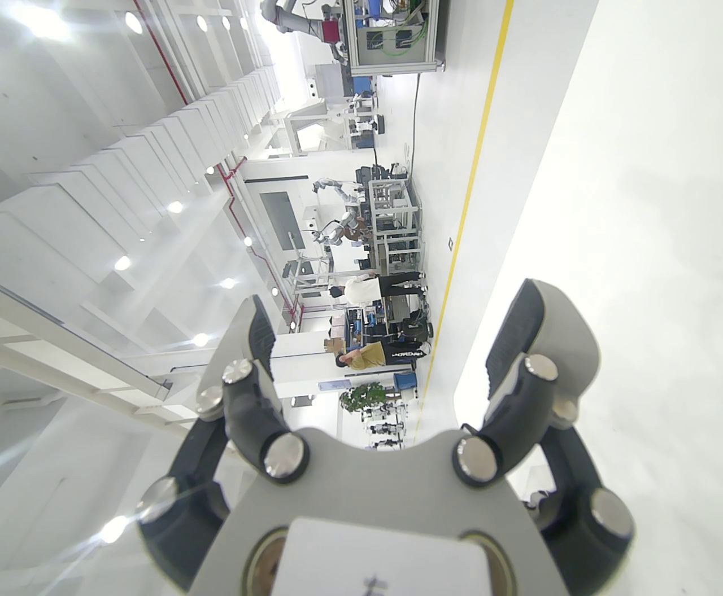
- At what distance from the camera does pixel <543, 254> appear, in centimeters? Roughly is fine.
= 34
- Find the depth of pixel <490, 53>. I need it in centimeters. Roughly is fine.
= 167
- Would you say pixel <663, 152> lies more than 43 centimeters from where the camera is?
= no
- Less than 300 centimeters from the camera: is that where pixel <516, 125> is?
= yes
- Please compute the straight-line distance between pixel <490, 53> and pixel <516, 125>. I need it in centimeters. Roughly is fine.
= 64
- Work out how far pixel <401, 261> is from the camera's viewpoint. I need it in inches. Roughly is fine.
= 182
